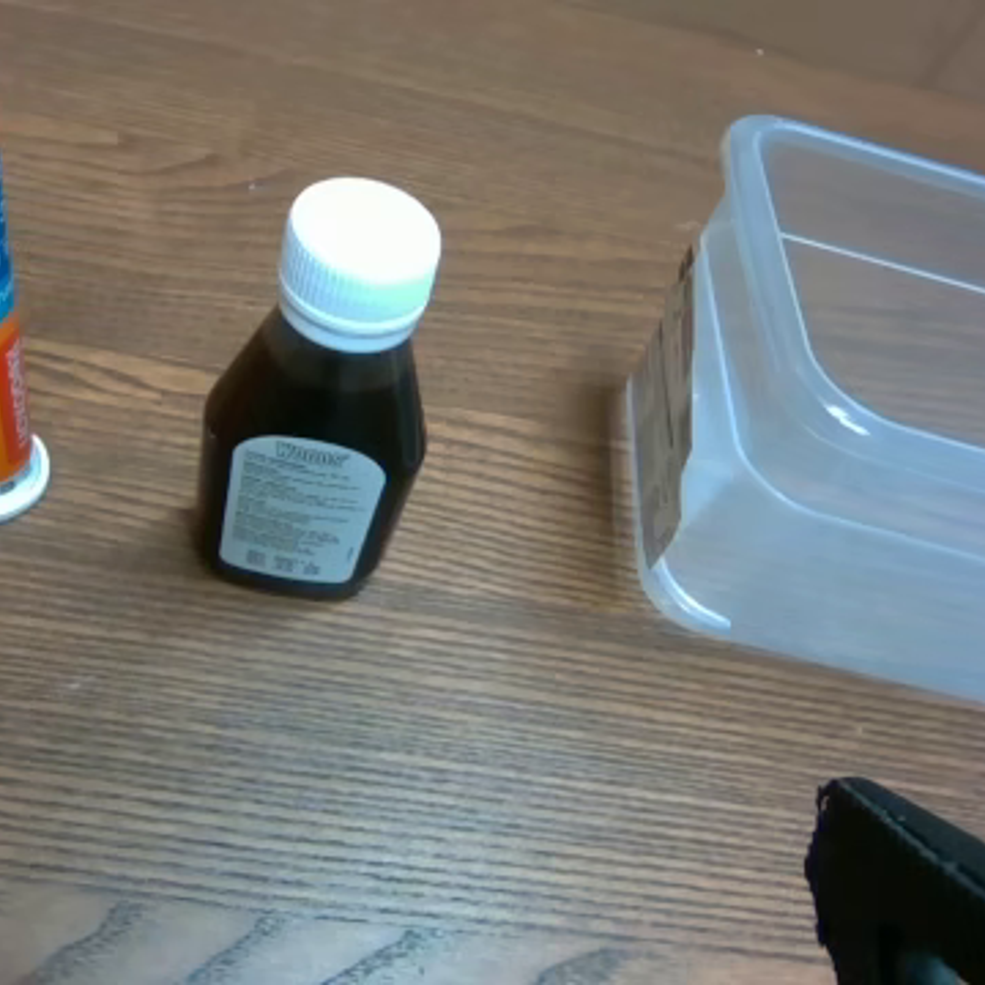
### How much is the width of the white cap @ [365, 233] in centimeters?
2.9

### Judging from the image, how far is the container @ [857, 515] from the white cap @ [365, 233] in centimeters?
13.4

